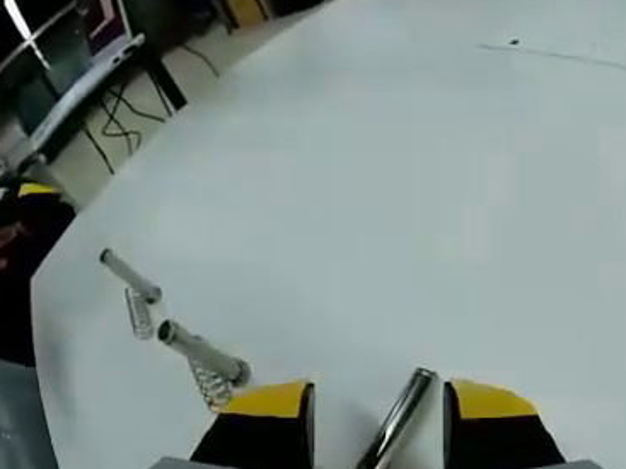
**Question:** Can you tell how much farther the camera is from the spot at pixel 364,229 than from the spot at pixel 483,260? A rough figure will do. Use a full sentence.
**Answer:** From the camera, the spot at pixel 364,229 is more distant than the spot at pixel 483,260 by 5cm.

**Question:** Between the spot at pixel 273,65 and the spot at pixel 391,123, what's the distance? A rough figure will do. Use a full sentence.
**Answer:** distance from the spot at pixel 273,65 to the spot at pixel 391,123 is roughly 33cm

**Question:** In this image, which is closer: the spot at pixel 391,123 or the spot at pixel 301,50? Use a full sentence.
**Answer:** Between the spot at pixel 391,123 and the spot at pixel 301,50, the one closer to the camera is the spot at pixel 391,123.

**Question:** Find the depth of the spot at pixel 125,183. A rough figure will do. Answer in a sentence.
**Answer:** The camera's distance to the spot at pixel 125,183 comes out to 48cm.

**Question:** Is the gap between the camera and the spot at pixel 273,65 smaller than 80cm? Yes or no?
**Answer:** Yes

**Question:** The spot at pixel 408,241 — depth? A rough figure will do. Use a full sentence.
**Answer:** The z-distance from the camera to the spot at pixel 408,241 is 20cm.

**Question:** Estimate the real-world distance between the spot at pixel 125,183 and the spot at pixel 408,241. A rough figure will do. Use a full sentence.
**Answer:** The distance of the spot at pixel 125,183 from the spot at pixel 408,241 is about 44cm.

